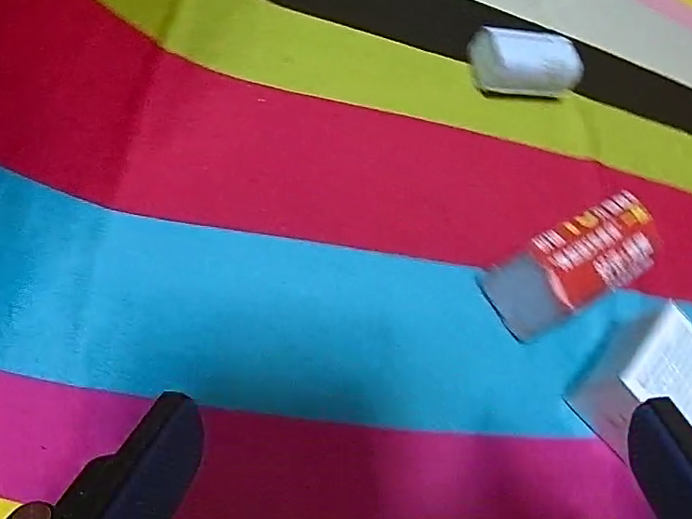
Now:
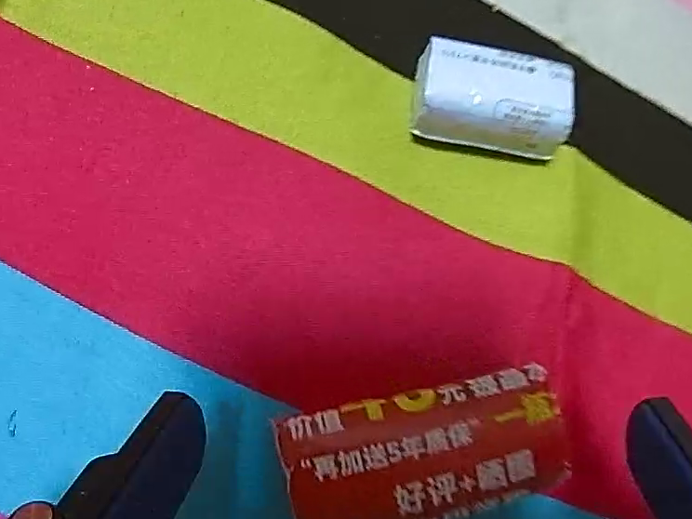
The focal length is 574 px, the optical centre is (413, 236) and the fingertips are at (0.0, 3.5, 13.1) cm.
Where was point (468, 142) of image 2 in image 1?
[520, 91]
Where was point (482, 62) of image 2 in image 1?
[521, 40]
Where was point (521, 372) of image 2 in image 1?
[624, 197]
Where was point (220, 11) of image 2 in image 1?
[328, 34]
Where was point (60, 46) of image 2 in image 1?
[221, 71]
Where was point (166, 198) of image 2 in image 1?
[345, 163]
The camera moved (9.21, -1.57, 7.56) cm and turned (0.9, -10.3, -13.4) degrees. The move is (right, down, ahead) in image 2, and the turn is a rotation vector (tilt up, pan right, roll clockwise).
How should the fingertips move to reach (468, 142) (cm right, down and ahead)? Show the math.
Match in image 1: (520, 91)
Lens distortion: small
Without the rotation = (520, 91) rotated by (-0.9, 10.3, 13.4) degrees = (662, 135)
Shift in x = 662 - 468 = 194 px
Pixels from centre = 662 - 413 = 249 px
Depth = (focal length * move right - pixels from centre * move ahead) / shift = (574 * 9.21 - 249 * 7.56) / 194 = (5286.54 - 1882.44) / 194 = 3404.1 / 194 = 17.5 cm
Right of the camera = (x - centre x) * depth / focal length = (468 - 413) * 17.5 / 574 = 1.7 cm
Down from the camera = (y - centre y) * depth / focal length = (142 - 236) * 17.5 / 574 = -2.9 cm
From the fingertips = (right, down, depth) - fingertips = (1.7, -2.9, 17.5) - (0.0, 3.5, 13.1) = (1.7, -6.4, 4.4) cm
If I closed now, would that point be between the fingertips? no
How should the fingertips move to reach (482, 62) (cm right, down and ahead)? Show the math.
Match in image 1: (521, 40)
Lens distortion: small
Without the rotation = (521, 40) rotated by (-0.9, 10.3, 13.4) degrees = (676, 83)
Shift in x = 676 - 482 = 194 px
Pixels from centre = 676 - 413 = 263 px
Depth = (focal length * move right - pixels from centre * move ahead) / shift = (574 * 9.21 - 263 * 7.56) / 194 = (5286.54 - 1988.28) / 194 = 3298.26 / 194 = 17.0 cm
Right of the camera ~ 2.1 cm
Down from the camera ~ -5.4 cm
From the fingertips = (right, down, depth) - fingertips = (2.1, -5.4, 17.0) - (0.0, 3.5, 13.1) = (2.1, -8.9, 3.9) cm
If I closed now, would that point be between the fingertips? no
